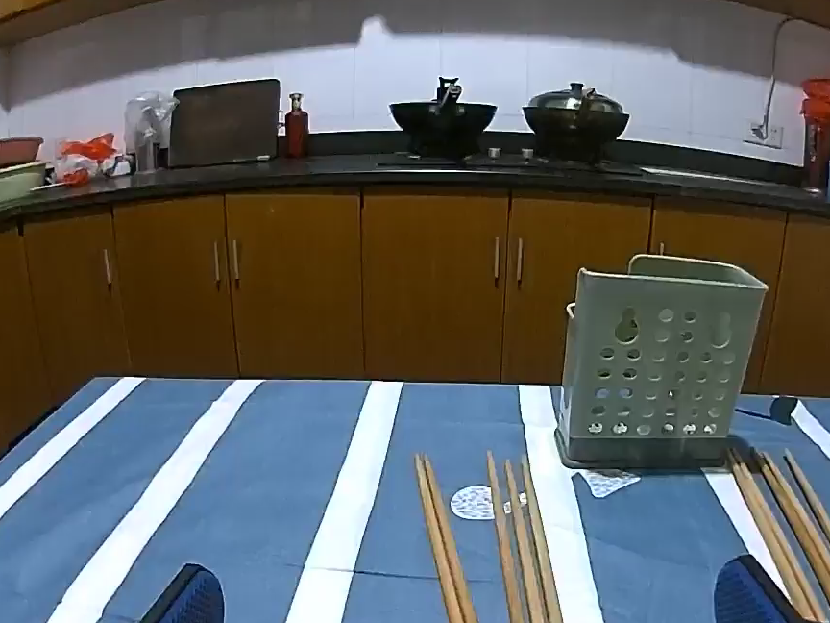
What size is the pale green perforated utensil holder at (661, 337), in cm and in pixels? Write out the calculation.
Physical span ≈ 15.8 cm
Opposite edges: (651, 468), (671, 257)
Span in the image = √((671 − 651)² + (468 − 257)²) = 212 px
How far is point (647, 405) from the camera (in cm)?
40.9
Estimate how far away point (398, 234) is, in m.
1.50
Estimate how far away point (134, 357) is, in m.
1.64
